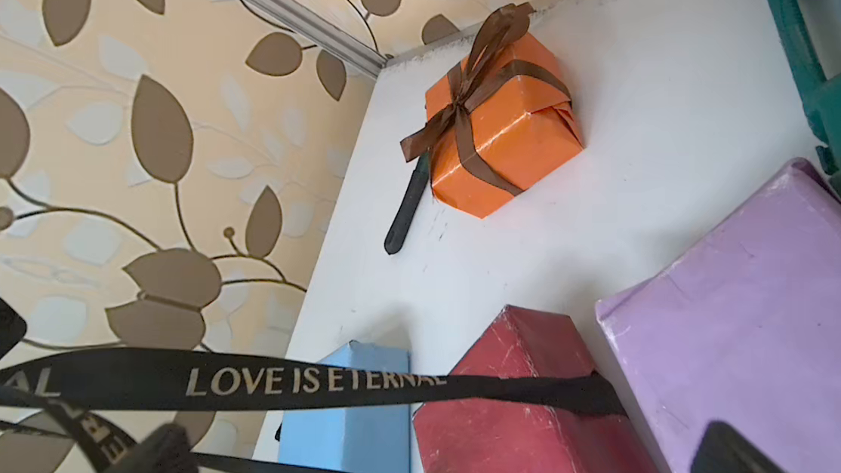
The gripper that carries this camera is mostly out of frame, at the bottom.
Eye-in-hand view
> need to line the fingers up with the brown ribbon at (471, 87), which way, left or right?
Right.
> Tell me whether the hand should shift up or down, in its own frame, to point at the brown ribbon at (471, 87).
Down.
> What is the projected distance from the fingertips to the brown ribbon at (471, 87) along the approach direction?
42.3 centimetres.
